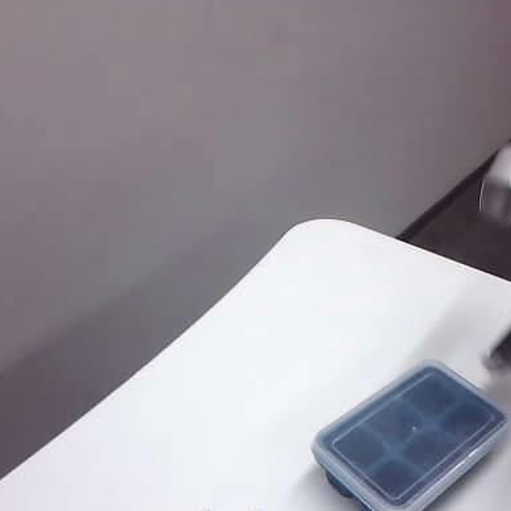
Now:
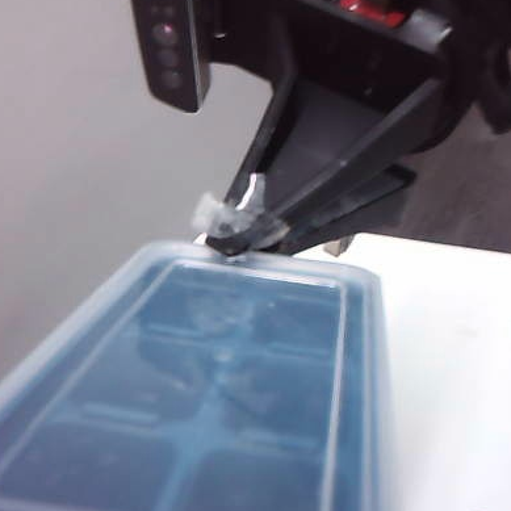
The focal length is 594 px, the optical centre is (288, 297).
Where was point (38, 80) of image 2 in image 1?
[172, 49]
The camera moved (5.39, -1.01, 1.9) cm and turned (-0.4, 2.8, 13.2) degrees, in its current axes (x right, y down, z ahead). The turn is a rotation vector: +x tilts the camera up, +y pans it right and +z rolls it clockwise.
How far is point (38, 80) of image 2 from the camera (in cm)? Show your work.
Same point in image 1: (172, 49)
Lens distortion: small
With the camera's turn undone = (172, 49) rotated by (0.4, -2.8, -13.2) degrees = (86, 78)
Disparity in x = 86 - 38 = 48 px
Pixels from centre = 86 - 288 = -202 px
Depth = (focal length * move right - pixels from centre * move ahead) / disparity = (594 * 5.39 - (-202) * 1.9) / 48 = (3201.66 - (-383.8)) / 48 = 3585.46 / 48 = 74.7 cm
